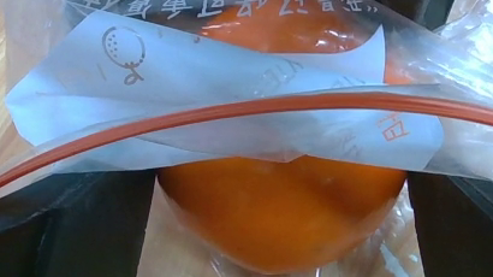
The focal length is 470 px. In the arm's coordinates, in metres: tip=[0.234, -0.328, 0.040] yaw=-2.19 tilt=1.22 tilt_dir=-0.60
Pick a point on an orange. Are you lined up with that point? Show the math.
Orange: at (291, 217)
Spot straight below the gripper: (284, 142)
Error right in the picture ≈ 0.004 m
Error up in the picture ≈ -0.025 m
Picture right, in the arm's axes = (cos(yaw), sin(yaw)) = (cos(-2.19), sin(-2.19)) = (-0.580, -0.814)
Picture up, in the arm's axes = (-sin(yaw), cos(yaw)) = (0.814, -0.580)
Move = error right × picture right + error up × picture up = 0.004 × (-0.580, -0.814) + (-0.025) × (0.814, -0.580) = (-0.023, 0.011) m
Target = tip + move = (0.234, -0.328) + (-0.023, 0.011) = (0.211, -0.317) m
Distance to move = √((-0.023)² + 0.011²) = 0.025 m
Lined up (within 0.02 m)? 0.025 ≥ 0.02, so no
